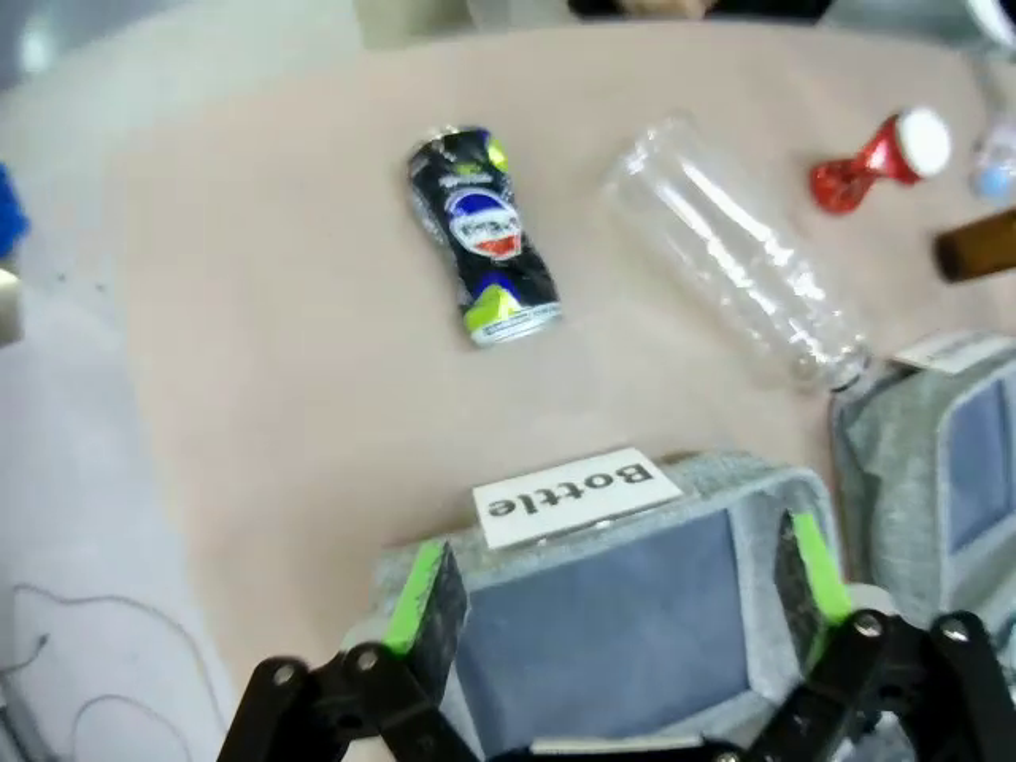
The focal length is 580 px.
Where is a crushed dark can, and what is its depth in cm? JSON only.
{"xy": [461, 183], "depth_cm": 31.9}
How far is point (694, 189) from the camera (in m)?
0.319
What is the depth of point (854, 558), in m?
0.390
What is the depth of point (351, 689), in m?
0.089
